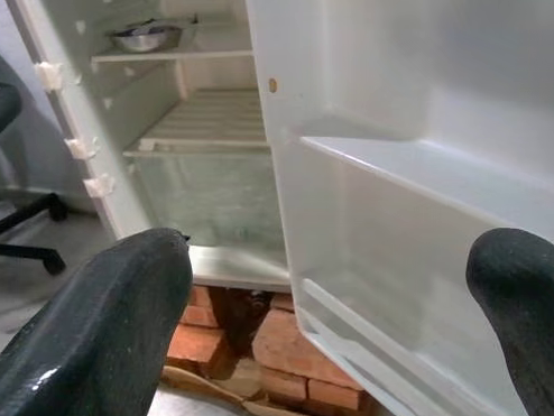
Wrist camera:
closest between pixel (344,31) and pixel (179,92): pixel (344,31)
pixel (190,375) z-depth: 92.9 centimeters
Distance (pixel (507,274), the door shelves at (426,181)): 32.8 centimeters
